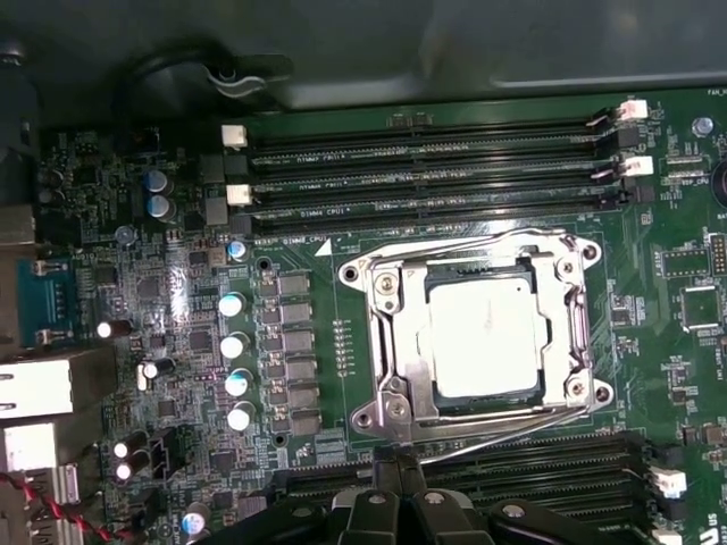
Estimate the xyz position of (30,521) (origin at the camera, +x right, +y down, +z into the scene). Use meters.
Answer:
(-0.111, 0.081, 0.148)

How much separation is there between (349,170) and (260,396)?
0.298 ft

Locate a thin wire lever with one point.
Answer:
(510, 435)

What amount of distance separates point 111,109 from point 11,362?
85 mm

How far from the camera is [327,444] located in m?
0.170

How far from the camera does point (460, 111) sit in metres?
0.173

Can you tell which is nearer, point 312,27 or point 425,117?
point 312,27

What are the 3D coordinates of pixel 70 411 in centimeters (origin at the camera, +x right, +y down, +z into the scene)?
(-9.1, 4.2, 13.8)

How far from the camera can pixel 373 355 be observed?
0.549 ft

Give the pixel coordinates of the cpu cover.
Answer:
(398,342)

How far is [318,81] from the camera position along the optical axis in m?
0.157

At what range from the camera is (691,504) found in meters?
0.178

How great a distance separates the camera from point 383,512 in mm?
97

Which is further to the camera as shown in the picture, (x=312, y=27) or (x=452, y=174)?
(x=452, y=174)

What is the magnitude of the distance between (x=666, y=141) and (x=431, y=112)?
97 mm

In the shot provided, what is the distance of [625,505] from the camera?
0.559 feet

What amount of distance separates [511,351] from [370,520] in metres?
0.094

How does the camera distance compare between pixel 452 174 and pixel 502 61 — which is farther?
pixel 452 174

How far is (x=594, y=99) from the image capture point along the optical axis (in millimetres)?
175
